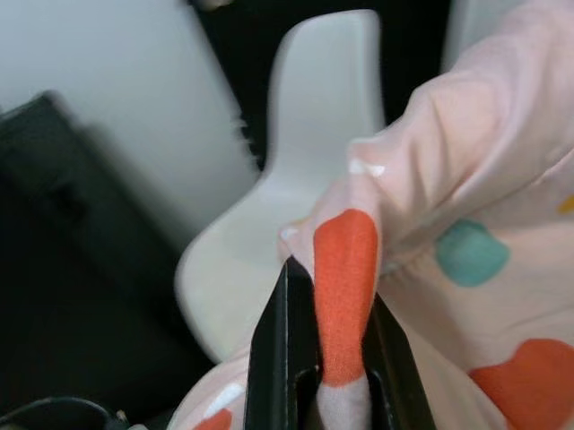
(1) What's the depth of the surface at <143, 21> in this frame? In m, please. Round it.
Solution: ~0.85 meters
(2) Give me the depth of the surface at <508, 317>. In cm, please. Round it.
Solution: ~12 centimeters
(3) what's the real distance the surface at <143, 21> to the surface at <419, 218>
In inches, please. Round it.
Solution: ~37 inches
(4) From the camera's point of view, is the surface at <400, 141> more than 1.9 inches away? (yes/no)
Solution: Yes
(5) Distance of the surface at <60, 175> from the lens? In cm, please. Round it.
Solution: ~80 centimeters
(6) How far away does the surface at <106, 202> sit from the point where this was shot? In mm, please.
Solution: ~845 millimeters
